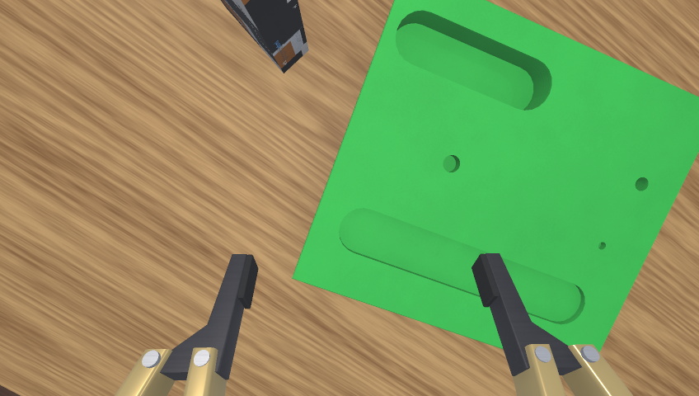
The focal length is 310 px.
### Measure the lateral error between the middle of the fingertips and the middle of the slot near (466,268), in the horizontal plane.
6.3 centimetres

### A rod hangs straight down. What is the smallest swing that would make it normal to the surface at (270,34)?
90°

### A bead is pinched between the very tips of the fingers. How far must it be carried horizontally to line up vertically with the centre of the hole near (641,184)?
15.9 centimetres

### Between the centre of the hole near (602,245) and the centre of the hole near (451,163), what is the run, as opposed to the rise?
9.9 centimetres

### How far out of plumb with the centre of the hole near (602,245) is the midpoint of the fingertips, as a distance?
13.8 centimetres

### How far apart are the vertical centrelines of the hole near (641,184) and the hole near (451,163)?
10.8 centimetres

